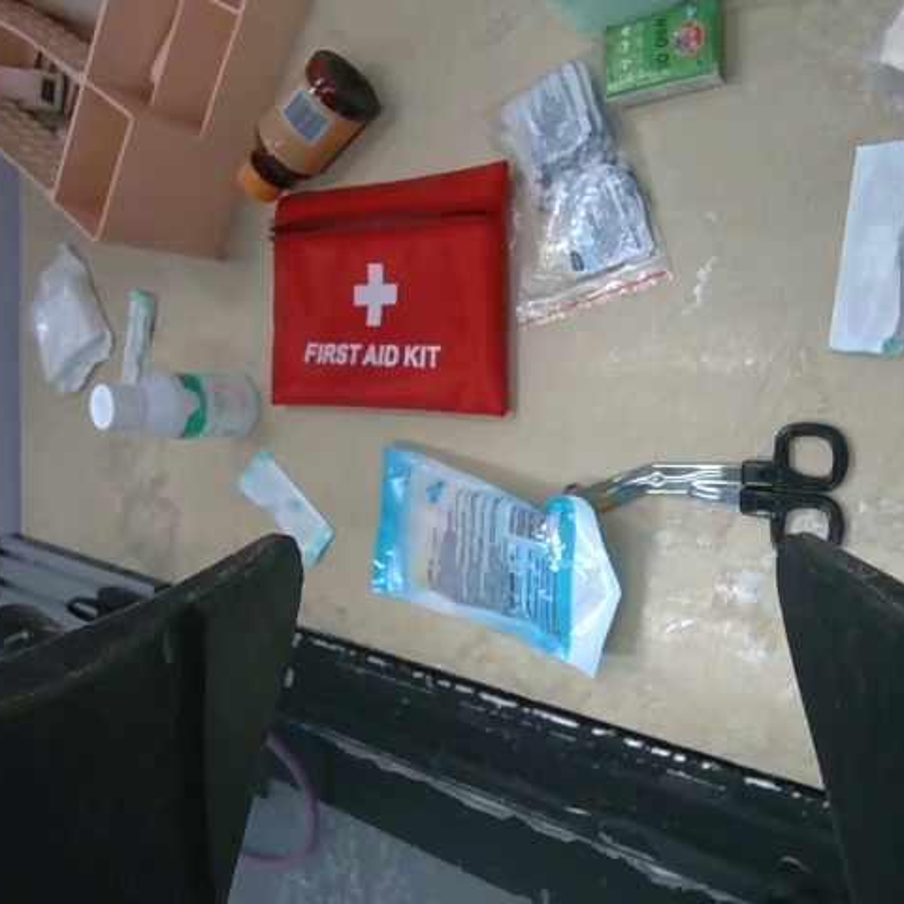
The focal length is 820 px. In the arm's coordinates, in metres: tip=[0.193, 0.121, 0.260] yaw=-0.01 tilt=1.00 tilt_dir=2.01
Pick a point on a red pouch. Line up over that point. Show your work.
Red pouch: pixel (394, 245)
Going straight down, the gripper lands at: (866, 484)
Offset right in the image ≈ -0.257 m
Offset up in the image ≈ 0.132 m
Image right, in the arm's axes = (cos(yaw), sin(yaw)) = (cos(-0.01), sin(-0.01)) = (1.000, -0.010)
Image up, in the arm's axes = (-sin(yaw), cos(yaw)) = (0.010, 1.000)
Move = offset right * image right + offset up * image up = -0.257 * (1.000, -0.010) + 0.132 * (0.010, 1.000) = (-0.256, 0.135) m
Goal = tip + move = (0.193, 0.121) + (-0.256, 0.135) = (-0.063, 0.256) m
Distance to move = sqrt((-0.256)^2 + 0.135^2) = 0.289 m
Lined up before the move (within 0.02 m)? 0.289 >= 0.02, so no
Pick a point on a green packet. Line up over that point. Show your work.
Green packet: pixel (661, 48)
Going straight down, the gripper lands at: (866, 484)
Offset right in the image ≈ -0.086 m
Offset up in the image ≈ 0.201 m
Image right, in the arm's axes = (cos(yaw), sin(yaw)) = (cos(-0.01), sin(-0.01)) = (1.000, -0.010)
Image up, in the arm's axes = (-sin(yaw), cos(yaw)) = (0.010, 1.000)
Move = offset right * image right + offset up * image up = -0.086 * (1.000, -0.010) + 0.201 * (0.010, 1.000) = (-0.084, 0.202) m
Goal = tip + move = (0.193, 0.121) + (-0.084, 0.202) = (0.109, 0.323) m
Distance to move = sqrt((-0.084)^2 + 0.202^2) = 0.219 m
Lined up before the move (within 0.02 m)? 0.219 >= 0.02, so no
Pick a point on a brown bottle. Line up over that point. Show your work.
Brown bottle: pixel (311, 123)
Going straight down, the gripper lands at: (866, 484)
Offset right in the image ≈ -0.299 m
Offset up in the image ≈ 0.204 m
Image right, in the arm's axes = (cos(yaw), sin(yaw)) = (cos(-0.01), sin(-0.01)) = (1.000, -0.010)
Image up, in the arm's axes = (-sin(yaw), cos(yaw)) = (0.010, 1.000)
Move = offset right * image right + offset up * image up = -0.299 * (1.000, -0.010) + 0.204 * (0.010, 1.000) = (-0.297, 0.207) m
Goal = tip + move = (0.193, 0.121) + (-0.297, 0.207) = (-0.104, 0.328) m
Distance to move = sqrt((-0.297)^2 + 0.207^2) = 0.362 m
Lined up before the move (within 0.02 m)? 0.362 >= 0.02, so no
